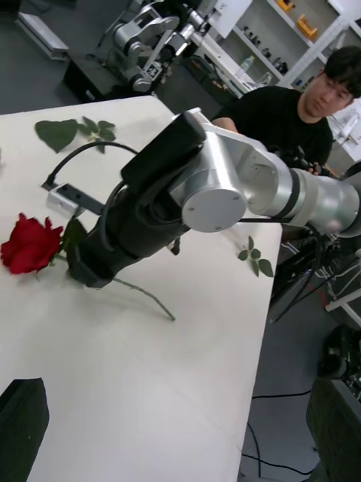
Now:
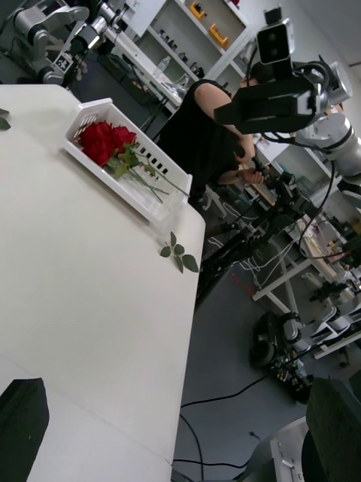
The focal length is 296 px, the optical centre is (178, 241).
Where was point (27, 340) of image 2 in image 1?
[129, 322]
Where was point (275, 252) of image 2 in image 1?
[355, 262]
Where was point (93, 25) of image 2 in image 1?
[182, 32]
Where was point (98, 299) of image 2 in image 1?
[183, 294]
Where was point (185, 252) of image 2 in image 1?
[261, 257]
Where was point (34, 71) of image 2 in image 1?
[127, 79]
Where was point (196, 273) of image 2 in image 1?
[271, 278]
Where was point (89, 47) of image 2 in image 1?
[177, 54]
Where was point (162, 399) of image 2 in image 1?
[235, 391]
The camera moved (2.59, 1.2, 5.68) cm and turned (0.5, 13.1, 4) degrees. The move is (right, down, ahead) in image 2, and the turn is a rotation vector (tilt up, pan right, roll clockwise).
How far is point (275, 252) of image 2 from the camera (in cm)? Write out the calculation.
In image 1: (355, 262)
Lens distortion: small
With the camera's turn undone = (355, 262) rotated by (-0.5, -13.1, -4) degrees = (274, 253)
Shift in x = 274 - 275 = -1 px, too small to triangulate
Depth by eye ~ 433.6 cm
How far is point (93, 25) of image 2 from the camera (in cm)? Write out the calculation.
In image 1: (182, 32)
Lens distortion: too large to triangulate
Depth by eye ~ 183.8 cm
